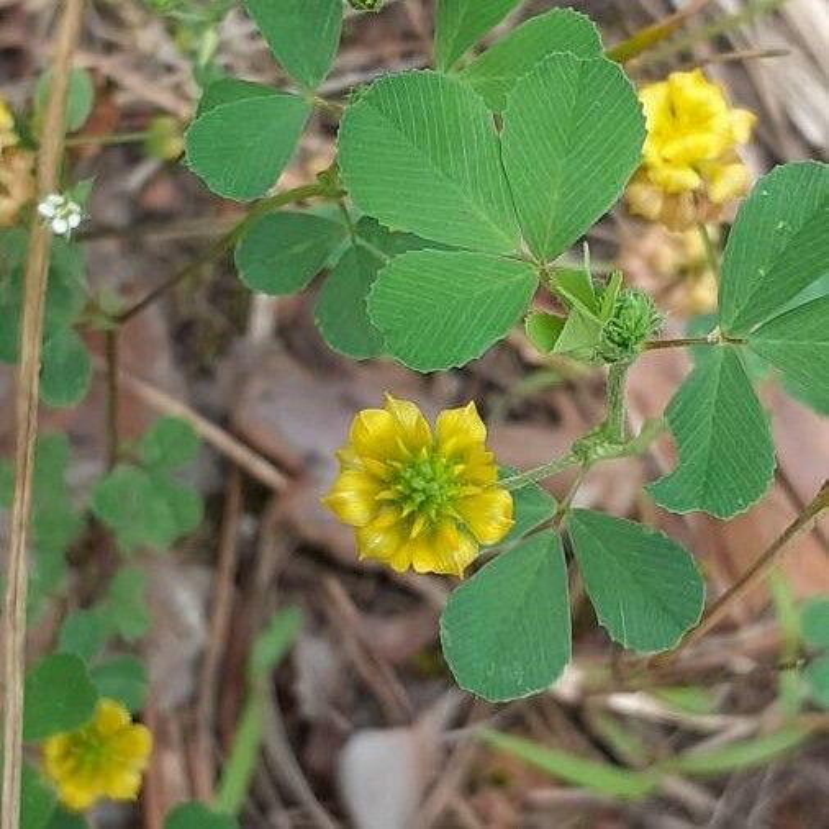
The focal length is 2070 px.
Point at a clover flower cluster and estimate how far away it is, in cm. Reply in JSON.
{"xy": [688, 151], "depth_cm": 16.2}
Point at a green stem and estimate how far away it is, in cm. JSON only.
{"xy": [226, 243], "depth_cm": 16.2}
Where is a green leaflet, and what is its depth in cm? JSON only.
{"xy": [569, 146], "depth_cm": 13.7}
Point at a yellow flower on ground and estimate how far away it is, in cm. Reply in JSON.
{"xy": [420, 489], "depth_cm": 13.8}
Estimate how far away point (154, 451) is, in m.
0.198
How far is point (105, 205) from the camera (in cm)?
22.7
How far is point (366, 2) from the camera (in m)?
0.141
